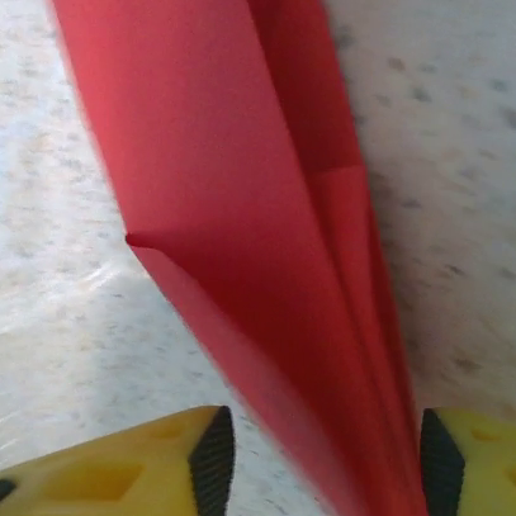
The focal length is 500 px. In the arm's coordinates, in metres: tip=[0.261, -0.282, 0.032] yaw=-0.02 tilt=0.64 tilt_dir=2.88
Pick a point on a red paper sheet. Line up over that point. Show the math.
Red paper sheet: at (199, 47)
Going straight down, the gripper lands at: (358, 402)
Error right in the image ≈ -0.043 m
Error up in the image ≈ 0.069 m
Image right, in the arm's axes = (cos(yaw), sin(yaw)) = (cos(-0.02), sin(-0.02)) = (1.000, -0.020)
Image up, in the arm's axes = (-sin(yaw), cos(yaw)) = (0.020, 1.000)
Move = error right * image right + error up * image up = -0.043 * (1.000, -0.020) + 0.069 * (0.020, 1.000) = (-0.042, 0.070) m
New position = tip + move = (0.261, -0.282) + (-0.042, 0.070) = (0.219, -0.212) m
Length of the move = sqrt((-0.042)^2 + 0.070^2) = 0.082 m
Lined up to begin with (within 0.02 m)? 0.082 >= 0.02, so no
